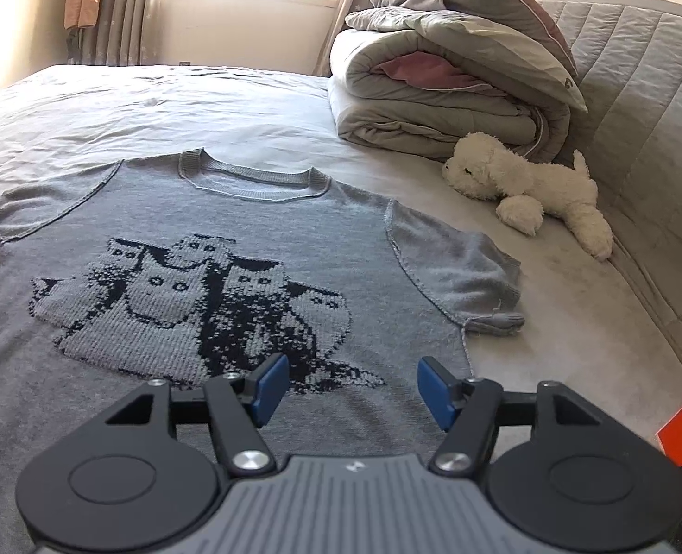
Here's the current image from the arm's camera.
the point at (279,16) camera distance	177.0 centimetres
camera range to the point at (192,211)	33.7 centimetres
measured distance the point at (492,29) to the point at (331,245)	48.6 centimetres
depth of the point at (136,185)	35.8 centimetres
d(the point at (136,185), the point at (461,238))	40.4 centimetres
